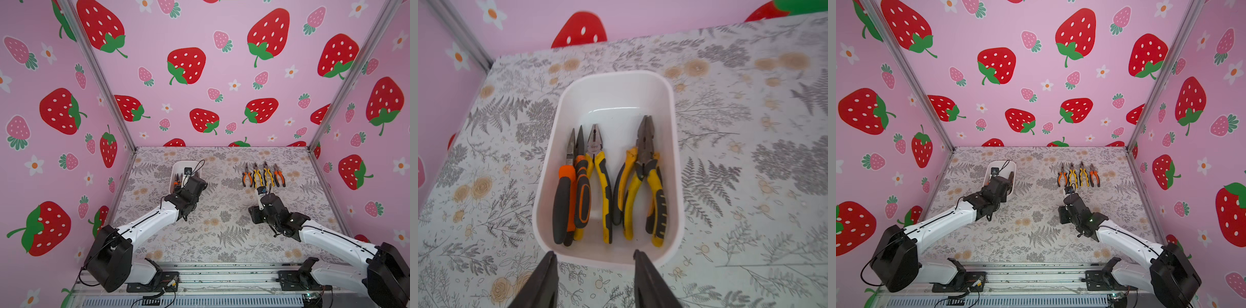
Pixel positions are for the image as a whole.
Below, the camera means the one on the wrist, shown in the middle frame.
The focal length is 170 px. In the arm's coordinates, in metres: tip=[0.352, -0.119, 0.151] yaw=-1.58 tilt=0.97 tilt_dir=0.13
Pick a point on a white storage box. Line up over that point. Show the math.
White storage box: at (615, 90)
Where the gripper would land: (621, 257)
Gap right in the image ~ 0.007 m (measured parallel to the ground, though from here the point appears left of the landing spot)
Gap up in the image ~ 0.223 m
Image right, in the arm's axes = (cos(yaw), sin(yaw)) = (cos(-1.58), sin(-1.58)) = (-0.009, -1.000)
Image up, in the arm's axes = (-sin(yaw), cos(yaw)) = (1.000, -0.009)
Move = gap right * image right + gap up * image up = 0.007 * (-0.009, -1.000) + 0.223 * (1.000, -0.009) = (0.223, -0.009) m
New position = tip + move = (0.352, -0.119) + (0.223, -0.009) = (0.575, -0.128) m
Length of the move = sqrt(0.223**2 + (-0.009)**2) = 0.223 m
Lined up before moving (within 0.02 m)? 0.223 >= 0.02, so no
